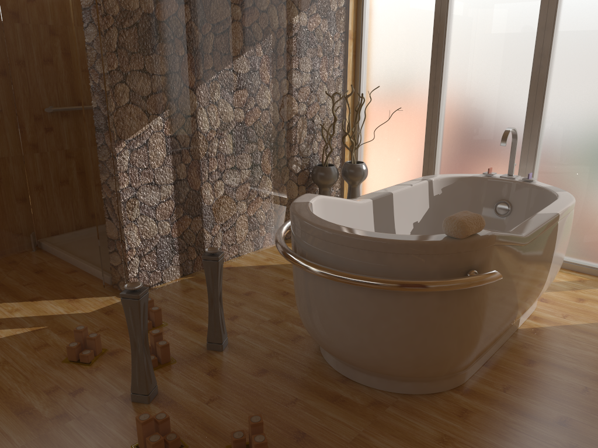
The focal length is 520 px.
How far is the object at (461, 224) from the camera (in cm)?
177.4
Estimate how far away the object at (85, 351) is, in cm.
229.4
